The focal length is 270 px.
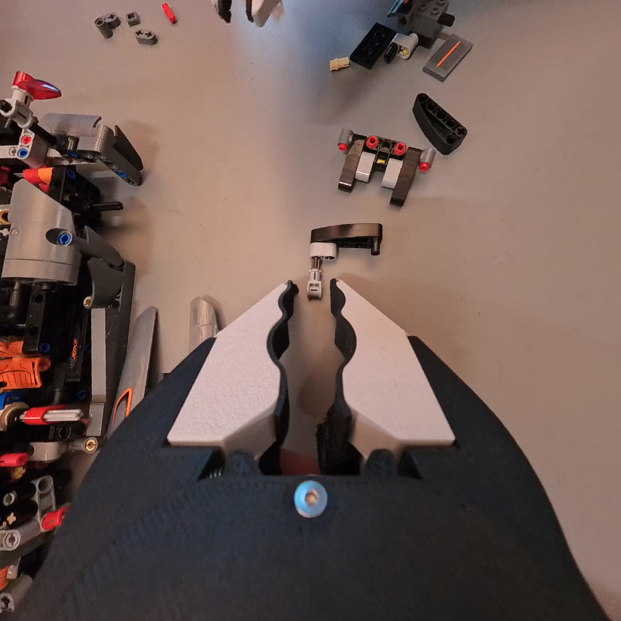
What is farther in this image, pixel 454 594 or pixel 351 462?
pixel 351 462

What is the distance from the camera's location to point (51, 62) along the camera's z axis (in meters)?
0.199

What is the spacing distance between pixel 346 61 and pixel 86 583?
0.252 m

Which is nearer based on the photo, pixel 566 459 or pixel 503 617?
pixel 503 617

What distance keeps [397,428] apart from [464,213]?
0.471 ft

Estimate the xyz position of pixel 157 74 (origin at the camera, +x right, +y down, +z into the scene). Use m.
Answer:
(-0.107, -0.166, 0.191)

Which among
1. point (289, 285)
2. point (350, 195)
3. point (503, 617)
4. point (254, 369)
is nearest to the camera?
point (503, 617)

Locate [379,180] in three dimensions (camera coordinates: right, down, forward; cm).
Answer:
(4.2, -7.9, 16.5)

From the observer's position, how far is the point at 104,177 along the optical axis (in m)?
0.178

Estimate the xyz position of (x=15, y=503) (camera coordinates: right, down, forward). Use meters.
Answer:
(-0.130, 0.085, 0.120)

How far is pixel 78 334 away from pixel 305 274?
5.03 inches

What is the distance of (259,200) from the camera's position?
0.168 metres

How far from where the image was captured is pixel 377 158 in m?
0.155

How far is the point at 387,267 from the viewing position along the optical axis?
15.5 cm

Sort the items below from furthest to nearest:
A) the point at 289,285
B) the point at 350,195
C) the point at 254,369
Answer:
the point at 350,195 > the point at 289,285 > the point at 254,369

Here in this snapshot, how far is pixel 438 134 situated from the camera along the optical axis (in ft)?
0.522

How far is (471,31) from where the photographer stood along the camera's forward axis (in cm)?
18.0

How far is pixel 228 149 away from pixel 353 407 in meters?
0.180

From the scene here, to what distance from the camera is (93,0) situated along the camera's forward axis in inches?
8.17

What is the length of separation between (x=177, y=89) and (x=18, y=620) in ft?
0.825

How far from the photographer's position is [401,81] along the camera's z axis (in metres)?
0.177

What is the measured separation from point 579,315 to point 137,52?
0.332m

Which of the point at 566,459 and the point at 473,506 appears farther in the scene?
the point at 566,459
